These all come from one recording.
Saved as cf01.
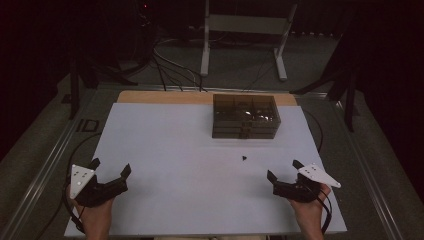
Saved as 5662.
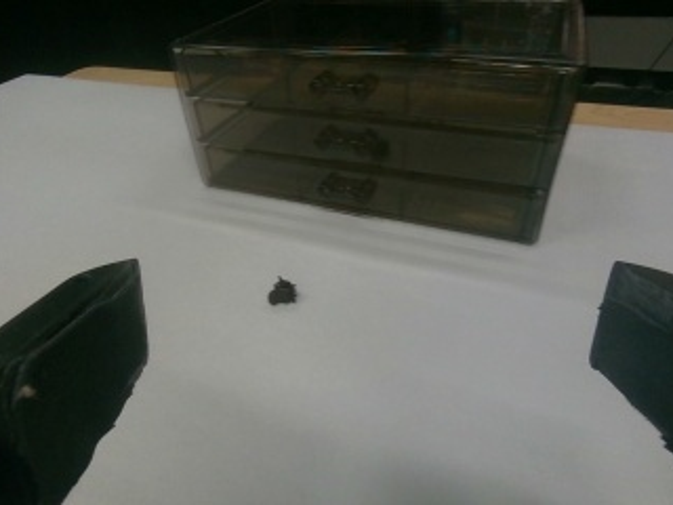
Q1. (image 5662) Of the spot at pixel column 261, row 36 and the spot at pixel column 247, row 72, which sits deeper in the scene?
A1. The spot at pixel column 261, row 36 is the more distant one.

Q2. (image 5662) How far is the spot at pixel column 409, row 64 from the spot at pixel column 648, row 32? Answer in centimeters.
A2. Looks like 162 cm.

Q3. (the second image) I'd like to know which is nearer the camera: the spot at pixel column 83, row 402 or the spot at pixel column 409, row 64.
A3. The spot at pixel column 83, row 402, by the look of it.

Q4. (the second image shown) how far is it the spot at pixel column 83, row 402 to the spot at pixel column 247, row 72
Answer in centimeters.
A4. Approximately 24 cm.

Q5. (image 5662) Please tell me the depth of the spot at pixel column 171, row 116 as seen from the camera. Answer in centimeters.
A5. Its depth is about 45 cm.

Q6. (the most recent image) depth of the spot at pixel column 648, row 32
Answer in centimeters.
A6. Looks like 143 cm.

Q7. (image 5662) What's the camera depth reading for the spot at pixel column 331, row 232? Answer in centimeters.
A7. The camera is 29 cm from the spot at pixel column 331, row 232.

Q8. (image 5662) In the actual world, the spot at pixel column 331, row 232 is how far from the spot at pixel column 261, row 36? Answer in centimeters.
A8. Close to 18 cm.

